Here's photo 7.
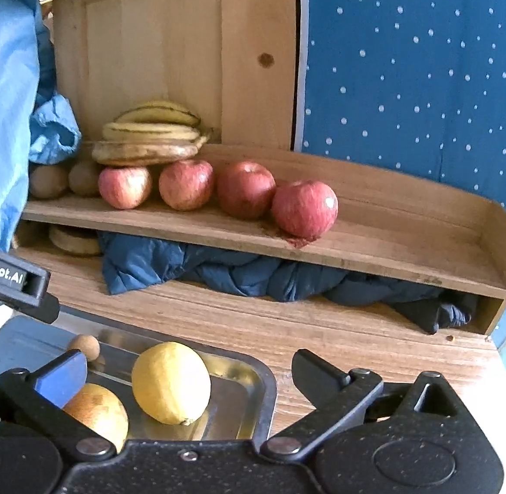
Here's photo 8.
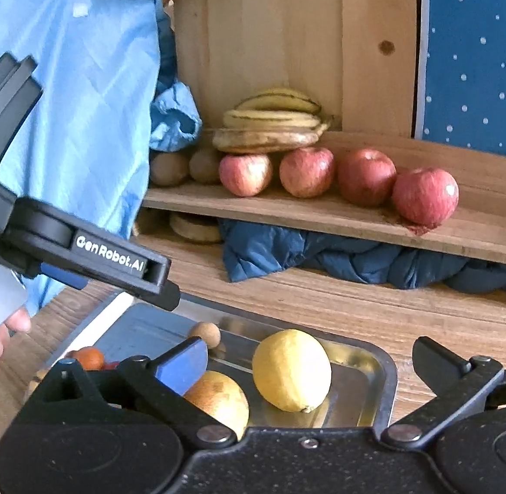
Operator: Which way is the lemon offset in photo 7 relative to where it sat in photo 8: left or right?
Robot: Left.
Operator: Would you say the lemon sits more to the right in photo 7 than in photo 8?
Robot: No.
